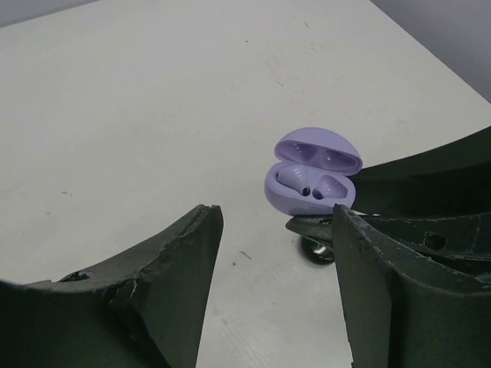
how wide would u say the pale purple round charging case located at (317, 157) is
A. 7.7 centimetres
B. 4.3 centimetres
B

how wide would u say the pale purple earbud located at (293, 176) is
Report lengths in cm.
1.6 centimetres

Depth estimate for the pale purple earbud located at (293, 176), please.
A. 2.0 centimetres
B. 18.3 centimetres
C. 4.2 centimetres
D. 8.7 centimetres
B

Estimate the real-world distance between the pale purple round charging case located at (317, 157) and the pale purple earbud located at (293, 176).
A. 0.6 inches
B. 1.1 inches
A

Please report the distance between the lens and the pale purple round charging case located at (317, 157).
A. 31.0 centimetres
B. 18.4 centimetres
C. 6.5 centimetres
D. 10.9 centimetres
B

